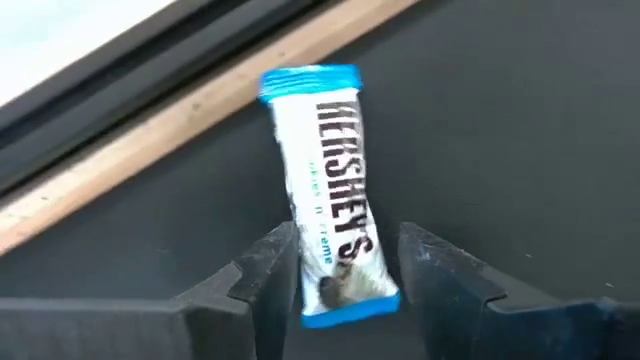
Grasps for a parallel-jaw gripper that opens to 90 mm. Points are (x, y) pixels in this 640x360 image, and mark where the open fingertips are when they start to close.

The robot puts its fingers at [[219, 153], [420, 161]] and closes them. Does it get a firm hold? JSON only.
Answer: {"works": true}

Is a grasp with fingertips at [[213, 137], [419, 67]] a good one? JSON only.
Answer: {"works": true}

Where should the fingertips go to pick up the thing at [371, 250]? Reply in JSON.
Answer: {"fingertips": [[258, 204], [395, 181]]}

